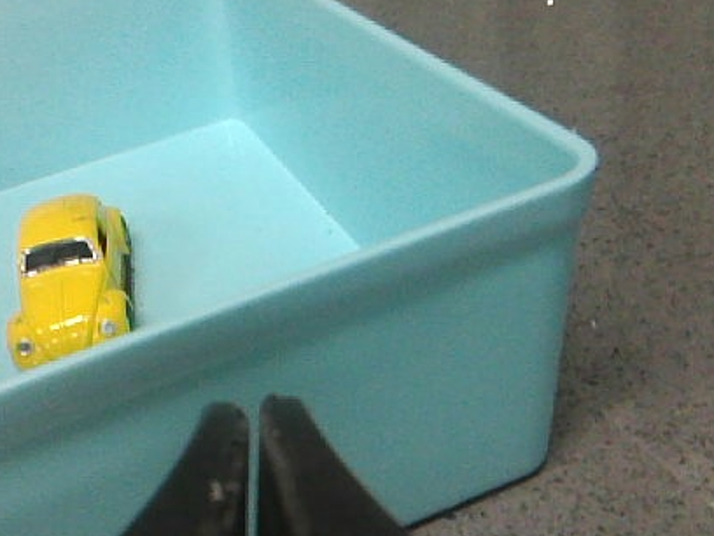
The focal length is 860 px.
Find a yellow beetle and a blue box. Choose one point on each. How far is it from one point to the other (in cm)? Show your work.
Yellow beetle: pixel (76, 249), depth ≈ 33.4 cm
Blue box: pixel (356, 219), depth ≈ 35.1 cm
Difference across the image ≈ 11.1 cm
Depth difference = 35.1 - 33.4 = 1.7 cm
Straight-line distance = √(difference across the image² + depth difference²) = √(11.1² + 1.7²) = 11.2 cm
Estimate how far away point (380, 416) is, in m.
0.21
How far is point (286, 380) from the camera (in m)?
0.20
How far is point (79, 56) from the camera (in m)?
0.44
